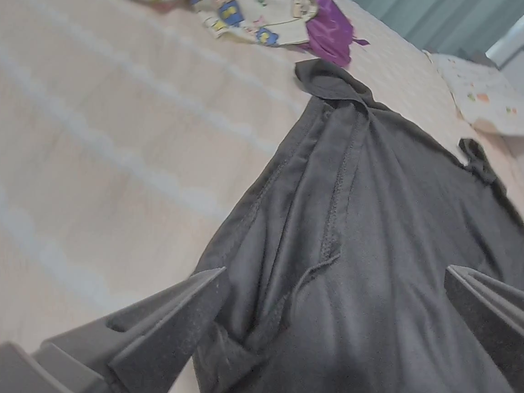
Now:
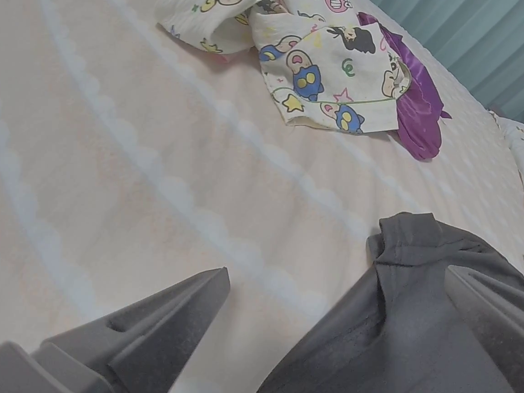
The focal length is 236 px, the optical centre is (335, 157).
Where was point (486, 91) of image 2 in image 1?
[419, 36]
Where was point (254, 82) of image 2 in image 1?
[190, 18]
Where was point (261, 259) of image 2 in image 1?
[202, 103]
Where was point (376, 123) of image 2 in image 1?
[289, 38]
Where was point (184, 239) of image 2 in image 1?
[149, 92]
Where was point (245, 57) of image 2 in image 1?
[181, 3]
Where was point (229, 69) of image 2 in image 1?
[171, 11]
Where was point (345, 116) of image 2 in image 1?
[264, 35]
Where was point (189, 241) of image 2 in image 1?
[152, 93]
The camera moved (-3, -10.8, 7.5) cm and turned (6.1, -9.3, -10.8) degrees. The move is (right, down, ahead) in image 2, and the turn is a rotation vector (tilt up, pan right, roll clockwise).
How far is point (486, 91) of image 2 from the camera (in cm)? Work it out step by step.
Same point in image 1: (419, 36)
Lens distortion: too large to triangulate
Depth ≈ 132.7 cm
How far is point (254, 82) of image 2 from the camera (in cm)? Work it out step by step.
Same point in image 1: (190, 18)
Lens distortion: too large to triangulate
Depth ≈ 22.2 cm
